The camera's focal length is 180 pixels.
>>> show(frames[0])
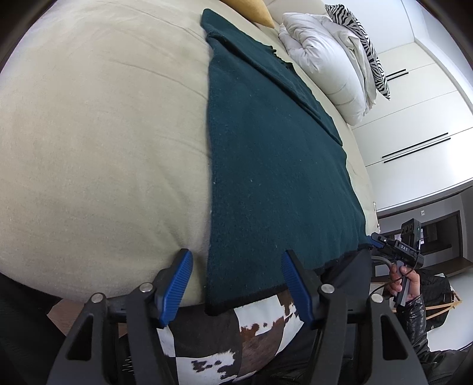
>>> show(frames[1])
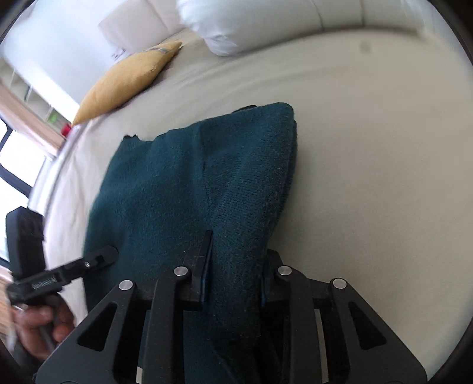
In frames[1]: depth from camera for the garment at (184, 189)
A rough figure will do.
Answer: 143 mm
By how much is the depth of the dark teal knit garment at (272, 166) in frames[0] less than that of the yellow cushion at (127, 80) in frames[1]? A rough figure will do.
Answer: 196 mm
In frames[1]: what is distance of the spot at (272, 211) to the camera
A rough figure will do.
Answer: 96 mm
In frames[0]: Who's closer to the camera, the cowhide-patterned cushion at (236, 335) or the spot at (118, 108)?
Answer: the spot at (118, 108)
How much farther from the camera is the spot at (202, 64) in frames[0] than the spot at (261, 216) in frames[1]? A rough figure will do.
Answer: 47 mm
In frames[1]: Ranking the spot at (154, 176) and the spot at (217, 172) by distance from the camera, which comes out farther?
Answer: the spot at (154, 176)
